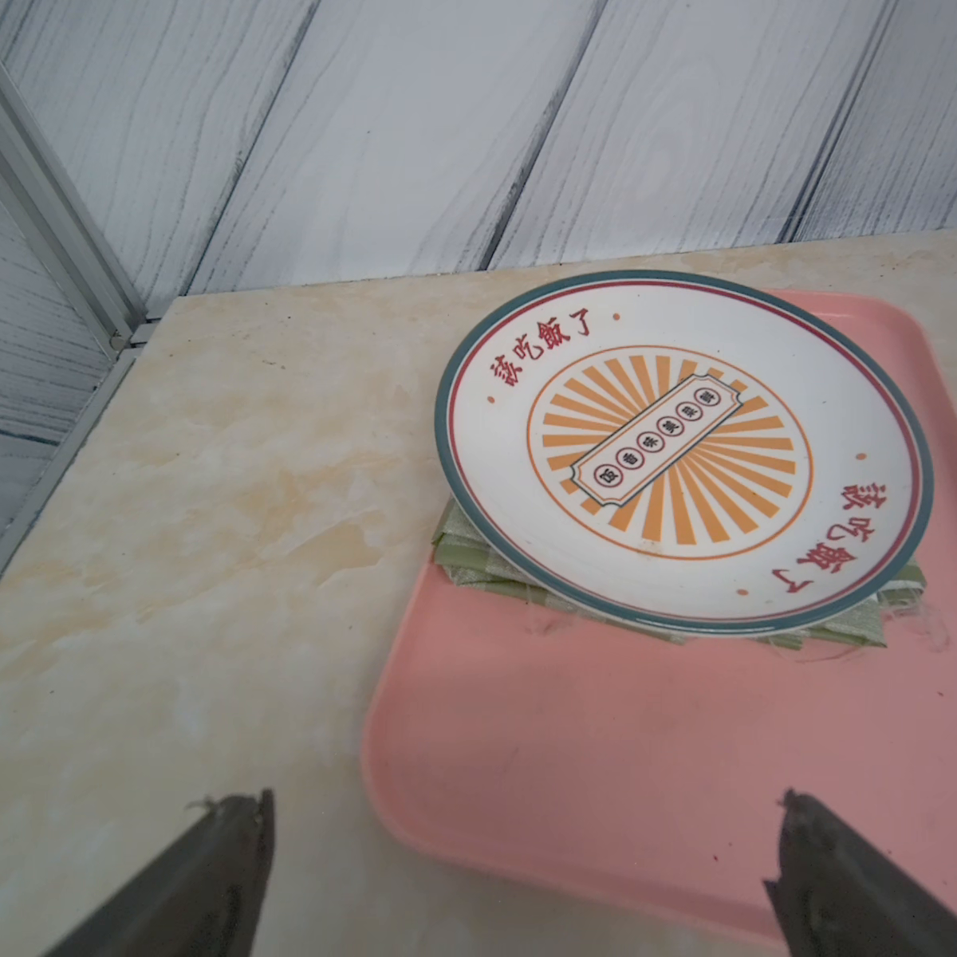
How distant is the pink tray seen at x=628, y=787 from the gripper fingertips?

approximately 9cm

